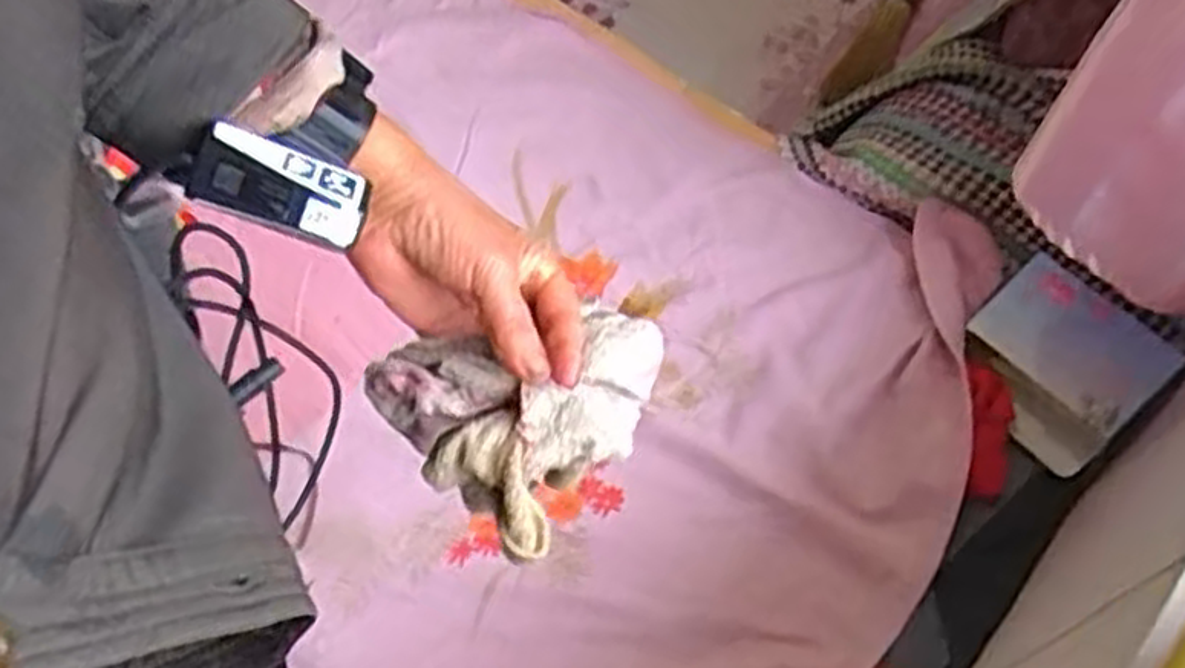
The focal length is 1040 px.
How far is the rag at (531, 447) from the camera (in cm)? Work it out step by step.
Opposite edges: (364, 375), (658, 375)
True span ≈ 14.3 cm
Apparent span = 658 − 364 = 294 px
Depth = focal length × true span / apparent span = 1040 × 14.3 / 294 = 50.6 cm
